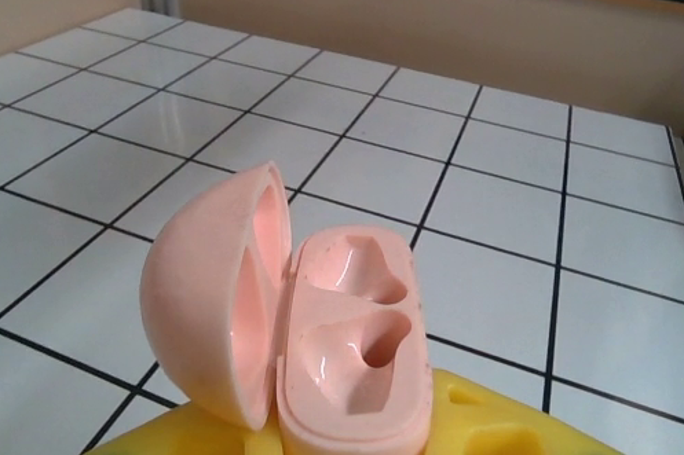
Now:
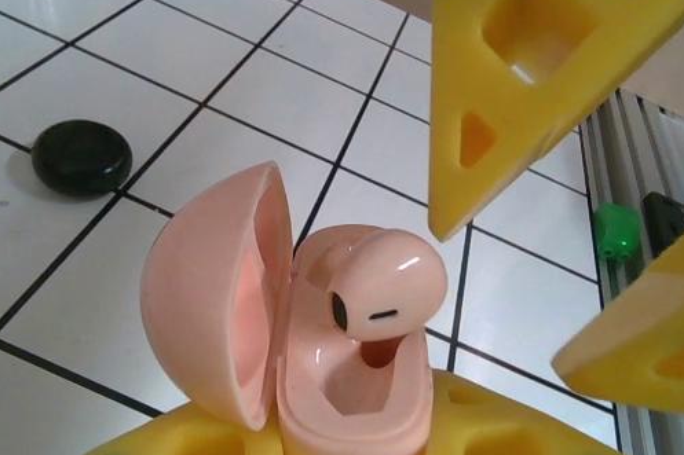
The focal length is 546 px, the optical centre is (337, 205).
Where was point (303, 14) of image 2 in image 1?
[381, 103]
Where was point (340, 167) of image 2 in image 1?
[424, 228]
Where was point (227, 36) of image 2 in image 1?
[315, 132]
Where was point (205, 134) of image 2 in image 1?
[299, 214]
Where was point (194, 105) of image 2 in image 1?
[290, 192]
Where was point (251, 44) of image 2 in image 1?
[336, 136]
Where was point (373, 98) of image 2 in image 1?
[452, 164]
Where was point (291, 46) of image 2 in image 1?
[372, 131]
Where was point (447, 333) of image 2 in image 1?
[541, 368]
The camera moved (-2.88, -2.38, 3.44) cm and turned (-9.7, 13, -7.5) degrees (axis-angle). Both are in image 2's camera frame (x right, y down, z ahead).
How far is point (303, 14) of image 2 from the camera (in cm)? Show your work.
In image 1: (381, 103)
Lens distortion: small
Corrected for the turn = (381, 103) rotated by (9.7, -13, 7.5) degrees = (276, 1)
Shift in x = 276 - 303 = -27 px
Pixels from centre = 276 - 337 = -61 px
Depth = (focal length * move right - pixels from centre * move ahead) / shift = (546 * (-2.88) - (-61) * 3.44) / (-27) = (-1572.48 - (-209.84)) / (-27) = -1362.64 / (-27) = 50.5 cm
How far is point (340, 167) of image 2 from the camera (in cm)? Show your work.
In image 1: (424, 228)
Lens distortion: small
Corrected for the turn = (424, 228) rotated by (9.7, -13, 7.5) degrees = (302, 138)
Shift in x = 302 - 340 = -38 px
Pixels from centre = 302 - 337 = -35 px
Depth = (focal length * move right - pixels from centre * move ahead) / shift = (546 * (-2.88) - (-35) * 3.44) / (-38) = (-1572.48 - (-120.4)) / (-38) = -1452.08 / (-38) = 38.2 cm
